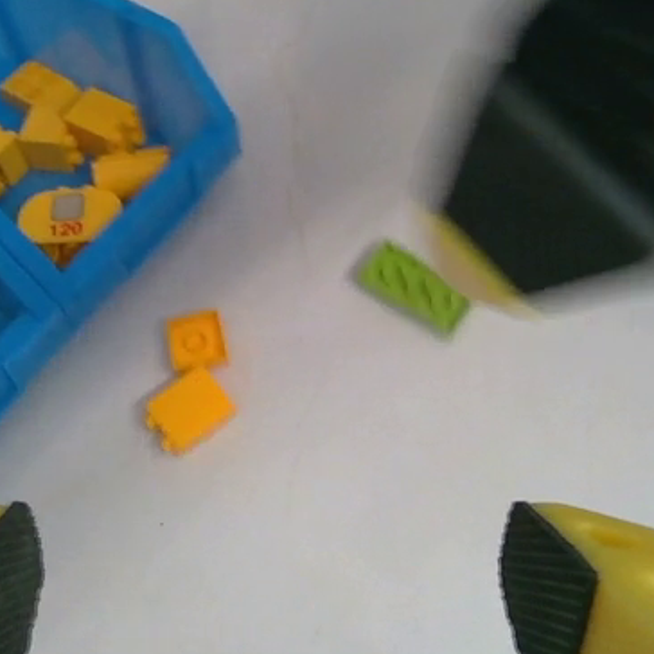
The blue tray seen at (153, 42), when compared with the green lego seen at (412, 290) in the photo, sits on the left.
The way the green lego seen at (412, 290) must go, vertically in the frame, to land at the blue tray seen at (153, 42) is up.
